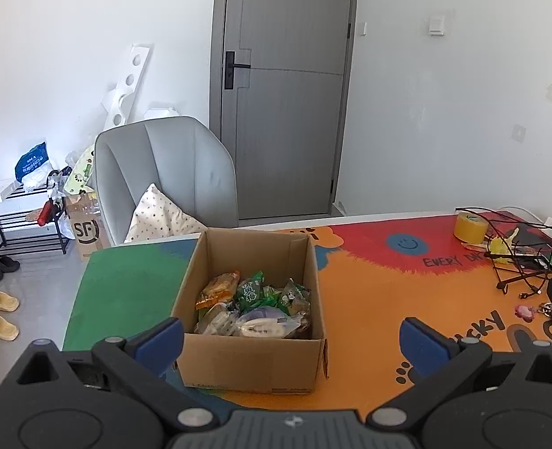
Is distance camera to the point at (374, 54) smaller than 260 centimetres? Yes.
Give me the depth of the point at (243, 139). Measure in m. About 1.984 metres.
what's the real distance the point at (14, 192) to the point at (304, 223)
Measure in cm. About 188.6 centimetres.
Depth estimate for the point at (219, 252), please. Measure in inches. About 18.6 inches.
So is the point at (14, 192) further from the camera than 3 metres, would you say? No.
